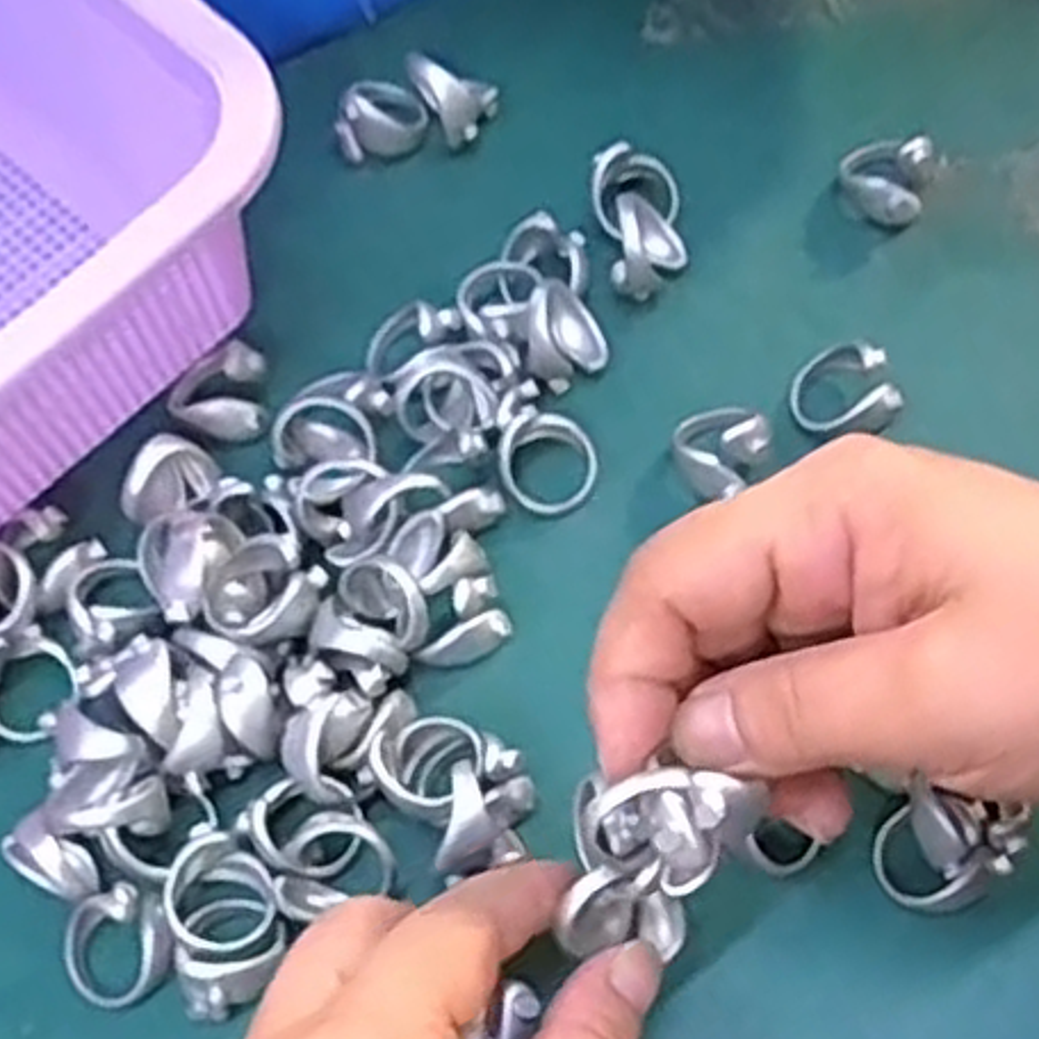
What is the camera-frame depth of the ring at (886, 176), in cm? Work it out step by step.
Edges: (835, 170), (937, 170)
Physical size across the view ~ 2.8 cm
Size in the image = 937 - 835 = 102 px
Focal length ~ 1350 px
Distance = focal length * physical size / size in the image = 1350 * 2.8 / 102 = 37.1 cm
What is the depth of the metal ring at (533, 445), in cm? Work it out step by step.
Edges: (547, 411), (547, 519)
Physical size across the view ~ 2.8 cm
Size in the image = 519 - 411 = 108 px
Distance = focal length * physical size / size in the image = 1350 * 2.8 / 108 = 35.0 cm
